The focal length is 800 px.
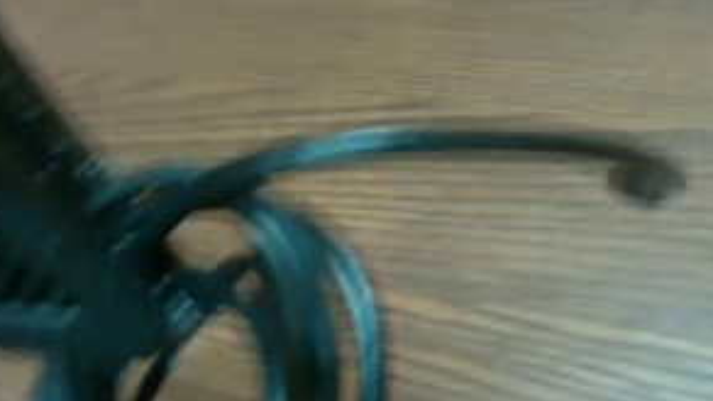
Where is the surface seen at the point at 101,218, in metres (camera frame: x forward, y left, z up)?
(0.145, 0.044, -0.004)

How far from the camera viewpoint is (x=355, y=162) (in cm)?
45.5

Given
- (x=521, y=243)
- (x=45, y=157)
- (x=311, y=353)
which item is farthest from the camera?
(x=521, y=243)

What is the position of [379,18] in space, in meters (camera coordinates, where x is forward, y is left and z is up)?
(0.518, -0.017, 0.114)

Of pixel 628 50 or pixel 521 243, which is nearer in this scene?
pixel 521 243

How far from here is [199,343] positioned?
41.8cm

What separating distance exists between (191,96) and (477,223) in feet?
0.723

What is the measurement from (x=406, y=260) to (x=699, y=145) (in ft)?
0.528

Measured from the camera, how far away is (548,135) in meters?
0.424

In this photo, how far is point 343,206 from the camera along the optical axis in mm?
440

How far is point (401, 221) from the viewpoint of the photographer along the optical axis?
42.2 centimetres

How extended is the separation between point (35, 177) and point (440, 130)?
1.087 ft

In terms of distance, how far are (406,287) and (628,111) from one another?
152mm

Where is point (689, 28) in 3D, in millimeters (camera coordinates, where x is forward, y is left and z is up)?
(436, -187, 97)

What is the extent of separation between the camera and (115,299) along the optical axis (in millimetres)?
142

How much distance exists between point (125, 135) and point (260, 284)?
0.419 meters

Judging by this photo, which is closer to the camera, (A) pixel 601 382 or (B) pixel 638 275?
(A) pixel 601 382

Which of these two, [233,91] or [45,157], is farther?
[233,91]

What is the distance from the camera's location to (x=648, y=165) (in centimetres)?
39.4

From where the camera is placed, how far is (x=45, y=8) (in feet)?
2.085

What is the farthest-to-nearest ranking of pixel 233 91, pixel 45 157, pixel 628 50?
pixel 233 91 → pixel 628 50 → pixel 45 157

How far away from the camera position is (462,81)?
0.465 meters

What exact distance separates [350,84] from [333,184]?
0.244 ft
